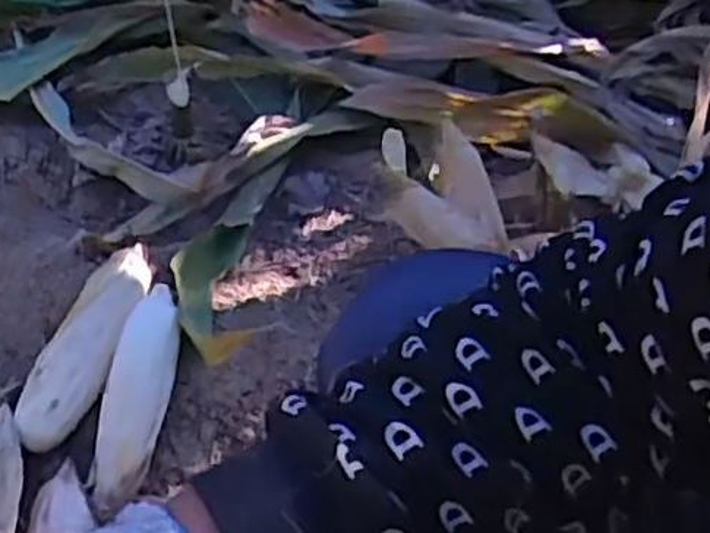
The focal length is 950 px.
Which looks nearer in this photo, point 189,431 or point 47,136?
point 189,431

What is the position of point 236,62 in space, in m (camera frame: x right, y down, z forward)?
(-0.173, -0.299, 1.387)

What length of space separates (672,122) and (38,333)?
0.83 m

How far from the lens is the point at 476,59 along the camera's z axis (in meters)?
1.34

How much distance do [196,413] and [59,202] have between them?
422mm

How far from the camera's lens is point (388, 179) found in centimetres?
100.2

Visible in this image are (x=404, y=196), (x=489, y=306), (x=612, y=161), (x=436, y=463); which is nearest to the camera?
(x=436, y=463)

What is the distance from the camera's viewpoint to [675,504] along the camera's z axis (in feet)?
1.23

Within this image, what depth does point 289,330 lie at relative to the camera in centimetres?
101.4

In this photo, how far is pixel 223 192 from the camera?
1.24 meters

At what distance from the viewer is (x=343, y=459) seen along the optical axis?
1.081 ft

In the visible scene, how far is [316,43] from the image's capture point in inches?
52.97

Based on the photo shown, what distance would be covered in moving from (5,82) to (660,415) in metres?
1.26

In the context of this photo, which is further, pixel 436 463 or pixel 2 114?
pixel 2 114

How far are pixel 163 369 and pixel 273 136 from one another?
457mm

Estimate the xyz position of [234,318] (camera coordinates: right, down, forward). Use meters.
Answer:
(-0.131, 0.057, 1.034)

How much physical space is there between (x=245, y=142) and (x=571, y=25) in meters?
0.49

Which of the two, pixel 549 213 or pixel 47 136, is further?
pixel 47 136

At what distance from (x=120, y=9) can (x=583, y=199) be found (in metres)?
0.79

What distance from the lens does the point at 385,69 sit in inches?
52.59

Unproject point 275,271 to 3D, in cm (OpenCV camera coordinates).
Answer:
(-9.4, 0.6, 113.5)

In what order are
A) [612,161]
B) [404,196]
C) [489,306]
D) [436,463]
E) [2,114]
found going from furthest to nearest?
[2,114] > [612,161] > [404,196] > [489,306] > [436,463]

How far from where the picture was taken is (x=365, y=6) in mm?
1423
